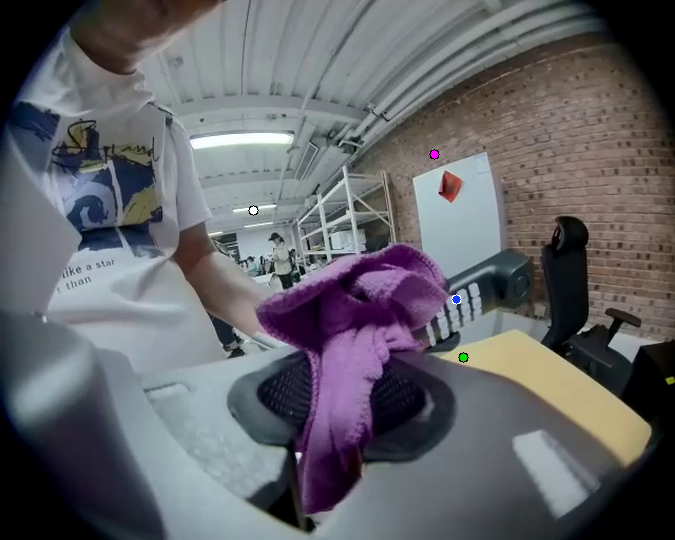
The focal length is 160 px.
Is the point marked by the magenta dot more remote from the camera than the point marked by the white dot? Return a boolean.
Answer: False
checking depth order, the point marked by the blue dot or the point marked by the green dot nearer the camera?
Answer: The point marked by the blue dot.
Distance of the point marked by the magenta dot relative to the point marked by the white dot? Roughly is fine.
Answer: About 449 centimetres.
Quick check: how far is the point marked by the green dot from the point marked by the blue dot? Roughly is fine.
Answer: About 46 centimetres.
